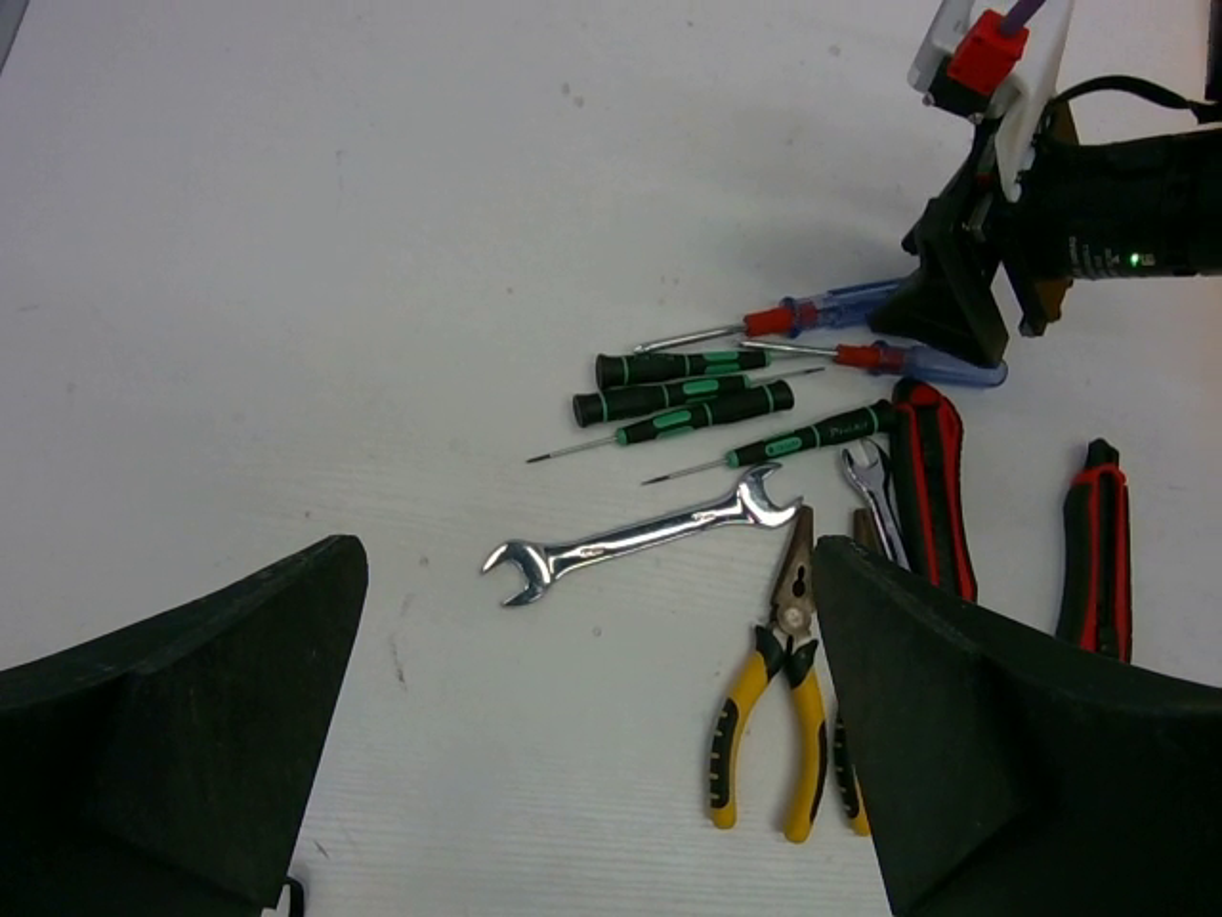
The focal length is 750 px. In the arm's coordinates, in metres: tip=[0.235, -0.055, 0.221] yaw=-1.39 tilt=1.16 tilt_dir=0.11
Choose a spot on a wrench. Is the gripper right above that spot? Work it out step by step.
Wrench: at (640, 537)
Where the gripper would land: (530, 626)
Offset right in the image ~ 0.054 m
Offset up in the image ~ 0.045 m
Image right, in the arm's axes = (cos(yaw), sin(yaw)) = (cos(-1.39), sin(-1.39)) = (0.180, -0.984)
Image up, in the arm's axes = (-sin(yaw), cos(yaw)) = (0.984, 0.180)
Move = offset right * image right + offset up * image up = 0.054 * (0.180, -0.984) + 0.045 * (0.984, 0.180) = (0.054, -0.045) m
New position = tip + move = (0.235, -0.055) + (0.054, -0.045) = (0.289, -0.100) m
Distance to move = sqrt(0.054**2 + (-0.045)**2) = 0.070 m
Lined up (within 0.02 m)? 0.070 >= 0.02, so no
